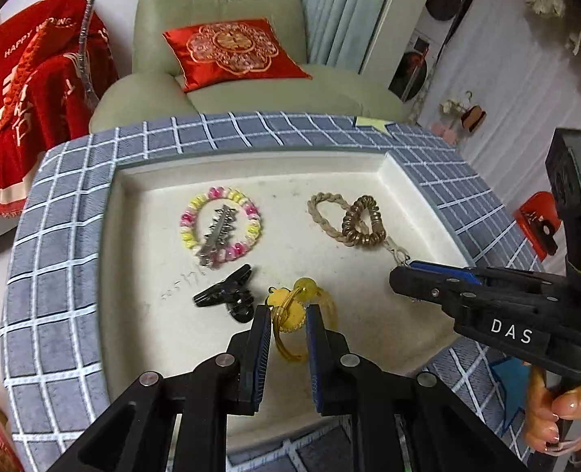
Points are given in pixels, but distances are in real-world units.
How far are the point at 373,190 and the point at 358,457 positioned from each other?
263mm

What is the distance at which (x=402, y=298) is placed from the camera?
188 millimetres

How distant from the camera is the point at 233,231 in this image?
0.622 feet

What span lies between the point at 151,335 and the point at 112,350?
0.102 feet

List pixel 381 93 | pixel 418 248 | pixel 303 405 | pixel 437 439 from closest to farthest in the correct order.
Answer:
pixel 437 439 < pixel 303 405 < pixel 418 248 < pixel 381 93

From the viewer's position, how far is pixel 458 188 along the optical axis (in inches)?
13.68

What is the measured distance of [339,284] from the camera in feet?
0.599

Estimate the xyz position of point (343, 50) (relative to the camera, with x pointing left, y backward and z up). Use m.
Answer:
(-0.241, -0.899, 0.850)

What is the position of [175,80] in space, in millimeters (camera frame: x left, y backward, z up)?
(369, -635, 508)

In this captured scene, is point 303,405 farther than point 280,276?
No

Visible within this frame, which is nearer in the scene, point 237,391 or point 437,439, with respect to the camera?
point 437,439

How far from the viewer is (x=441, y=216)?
22.2 cm

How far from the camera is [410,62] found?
123.8 cm

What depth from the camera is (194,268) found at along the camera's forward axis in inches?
6.44

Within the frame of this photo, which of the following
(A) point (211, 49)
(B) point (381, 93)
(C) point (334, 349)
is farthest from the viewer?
(B) point (381, 93)

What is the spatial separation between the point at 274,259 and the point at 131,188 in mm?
141

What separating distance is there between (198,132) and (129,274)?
0.200 m

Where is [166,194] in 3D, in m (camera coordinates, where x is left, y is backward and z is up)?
(0.108, -0.198, 0.037)

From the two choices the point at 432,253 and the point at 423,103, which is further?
the point at 423,103

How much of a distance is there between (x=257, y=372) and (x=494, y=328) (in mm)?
90

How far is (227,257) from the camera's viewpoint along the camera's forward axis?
170mm

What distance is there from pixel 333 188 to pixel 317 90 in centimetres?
58.0

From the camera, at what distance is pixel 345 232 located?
200 millimetres
